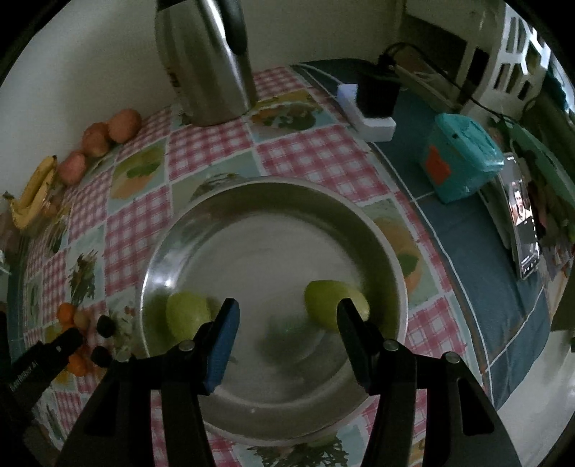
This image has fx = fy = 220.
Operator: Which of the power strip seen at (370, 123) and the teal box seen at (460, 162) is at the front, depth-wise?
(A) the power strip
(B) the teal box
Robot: (B) the teal box
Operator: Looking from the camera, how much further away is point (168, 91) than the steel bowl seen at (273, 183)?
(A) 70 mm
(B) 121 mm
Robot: (B) 121 mm
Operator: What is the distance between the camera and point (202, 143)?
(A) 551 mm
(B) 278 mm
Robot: (B) 278 mm
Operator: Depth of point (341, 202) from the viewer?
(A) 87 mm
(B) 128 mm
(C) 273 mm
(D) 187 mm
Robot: (D) 187 mm
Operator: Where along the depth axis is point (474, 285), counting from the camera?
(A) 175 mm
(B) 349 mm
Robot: (A) 175 mm
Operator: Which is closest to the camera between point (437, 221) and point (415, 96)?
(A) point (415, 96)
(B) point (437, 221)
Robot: (B) point (437, 221)
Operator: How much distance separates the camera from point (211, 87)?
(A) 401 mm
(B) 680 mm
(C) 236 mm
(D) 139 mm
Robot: (C) 236 mm
